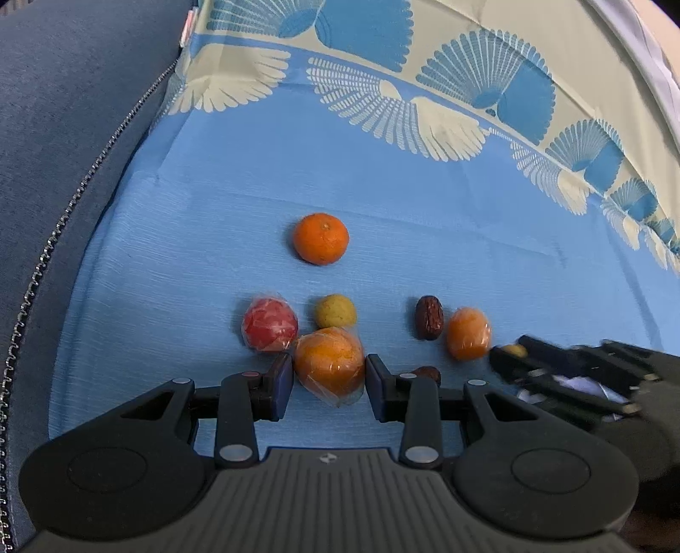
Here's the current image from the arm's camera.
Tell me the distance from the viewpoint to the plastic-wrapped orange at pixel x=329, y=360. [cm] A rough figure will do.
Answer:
Approx. 14 cm.
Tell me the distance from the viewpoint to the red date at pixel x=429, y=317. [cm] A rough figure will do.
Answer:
Approx. 21 cm.
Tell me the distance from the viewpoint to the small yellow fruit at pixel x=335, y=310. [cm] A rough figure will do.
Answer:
Approx. 19 cm.
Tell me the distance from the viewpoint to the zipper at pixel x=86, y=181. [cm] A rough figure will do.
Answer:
Approx. 16 cm.
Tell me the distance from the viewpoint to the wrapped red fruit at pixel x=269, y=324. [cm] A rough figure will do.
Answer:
Approx. 17 cm.
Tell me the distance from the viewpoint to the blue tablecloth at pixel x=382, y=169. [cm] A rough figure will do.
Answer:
Approx. 30 cm.
